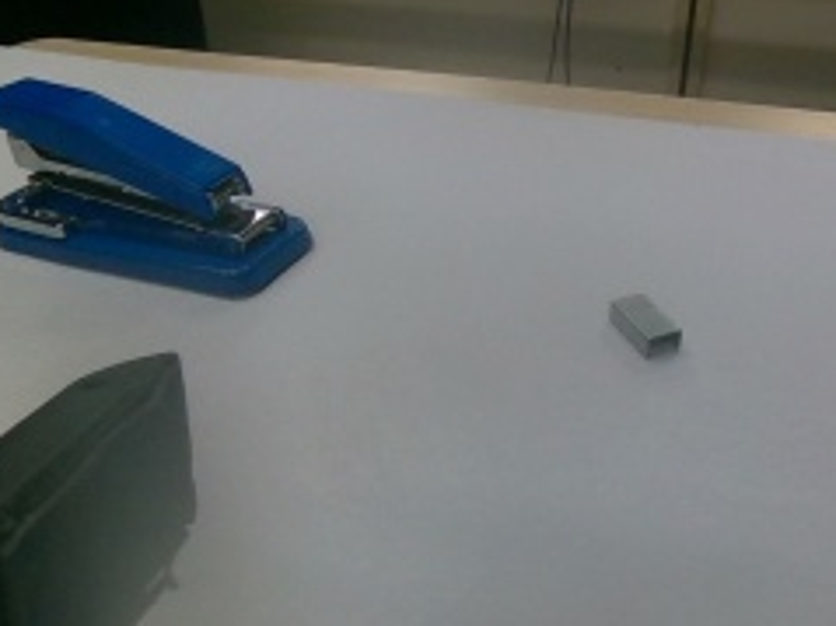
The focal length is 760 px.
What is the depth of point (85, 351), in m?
0.26
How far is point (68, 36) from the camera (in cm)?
110.7
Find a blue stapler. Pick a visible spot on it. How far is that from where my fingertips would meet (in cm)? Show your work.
Where the fingertips would meet: at (531, 375), depth ≈ 11.2 cm
Blue stapler: at (134, 208), depth ≈ 29.3 cm
Forward = object depth - fingertip depth = 29.3 - 11.2 = 18.1 cm
Right of the fingertips ≈ -13.9 cm
Down from the fingertips ≈ -5.4 cm
Distance = √(forward² + right² + down²) = √(18.1² + (-13.9)² + (-5.4)²) = 23.5 cm
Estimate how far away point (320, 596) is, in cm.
17.5
